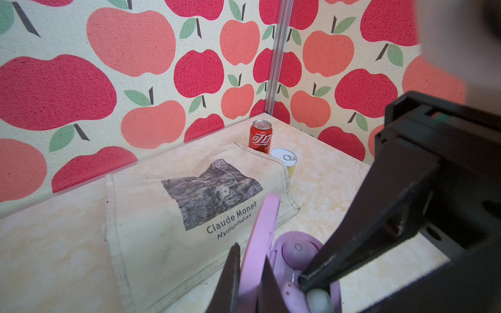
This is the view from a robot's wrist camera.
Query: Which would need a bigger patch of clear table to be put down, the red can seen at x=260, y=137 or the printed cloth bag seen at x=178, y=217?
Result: the printed cloth bag
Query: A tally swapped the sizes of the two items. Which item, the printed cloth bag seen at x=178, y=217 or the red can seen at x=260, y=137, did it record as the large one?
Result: the red can
